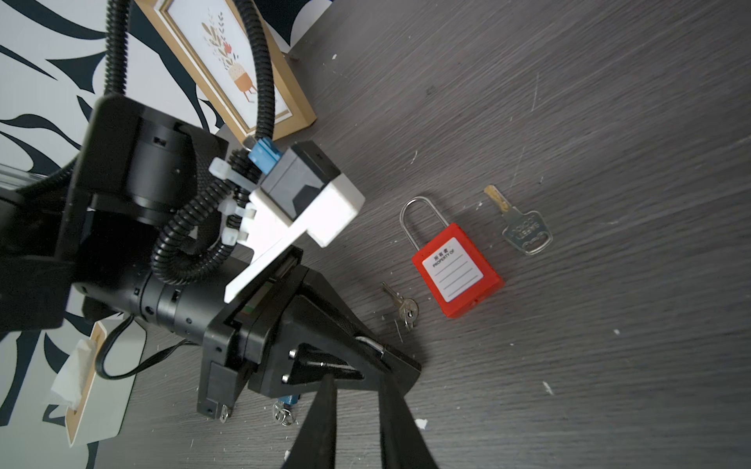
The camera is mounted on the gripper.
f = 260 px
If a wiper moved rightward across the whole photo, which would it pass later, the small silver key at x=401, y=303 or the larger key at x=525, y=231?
the larger key
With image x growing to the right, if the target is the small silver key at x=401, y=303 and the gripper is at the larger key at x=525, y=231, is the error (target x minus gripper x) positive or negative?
negative
